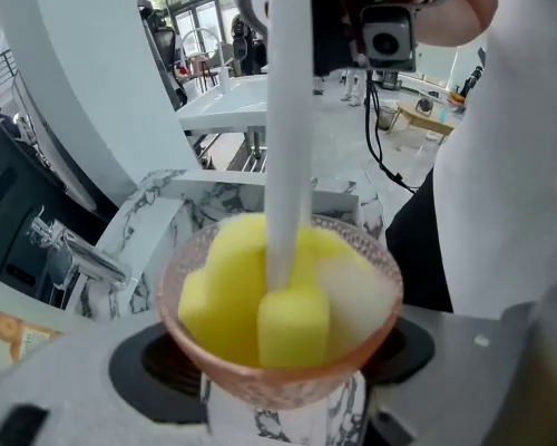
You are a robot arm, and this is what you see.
distance camera pixel column 129, row 138
(Unit: cm) Format: JSON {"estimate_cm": 24.7}
Who's closer to the camera, pixel column 251, row 211 or pixel column 163, row 335? Format: JSON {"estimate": "pixel column 163, row 335"}
Find the depth of pixel column 155, row 90. (Unit: cm) Format: JSON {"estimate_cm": 26.9}
Along the viewing direction, how far away is pixel column 238, row 156 (cm)? Format: JSON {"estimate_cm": 123.1}
Estimate the distance between the camera and pixel column 321, row 144. (Unit: cm) Format: JSON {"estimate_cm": 173.8}
I'd like the distance from the camera to pixel column 401, row 195. (Unit: cm) Format: JSON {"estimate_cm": 127.2}
Distance between pixel column 129, row 138 and pixel column 163, row 335 please
(Unit: cm) Format: JSON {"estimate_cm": 38.0}
